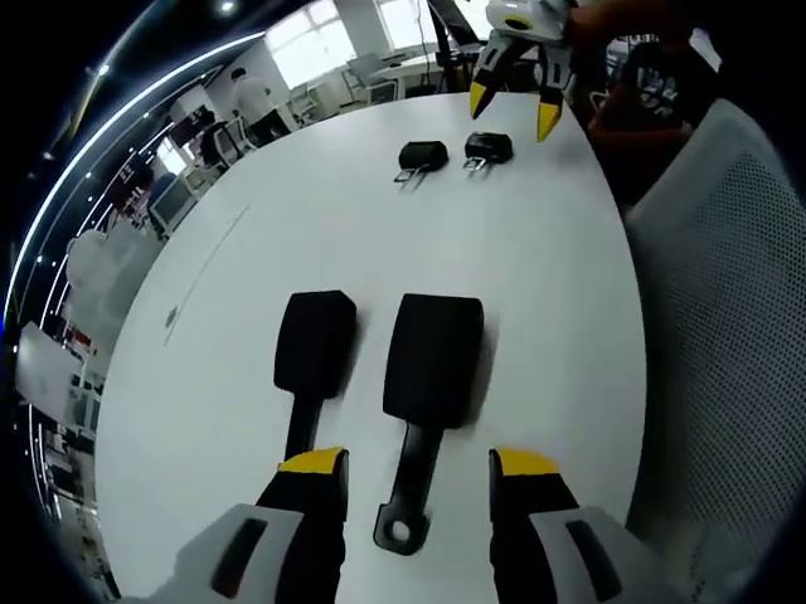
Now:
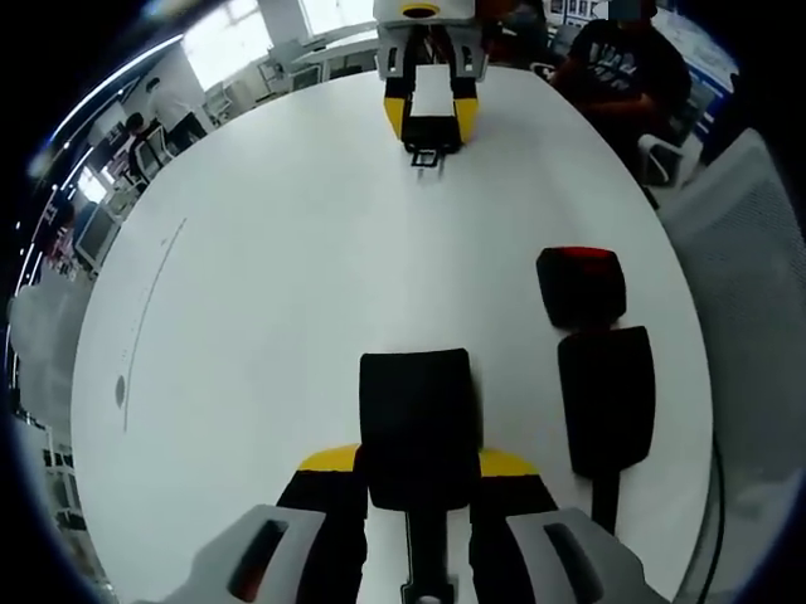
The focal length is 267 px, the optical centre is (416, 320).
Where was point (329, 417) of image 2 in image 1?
hidden
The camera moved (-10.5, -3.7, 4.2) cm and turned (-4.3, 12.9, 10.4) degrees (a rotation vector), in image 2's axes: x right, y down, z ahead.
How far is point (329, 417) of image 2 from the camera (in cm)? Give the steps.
Match in image 1: hidden, so can't triangulate
Estimated depth ~ 13.9 cm
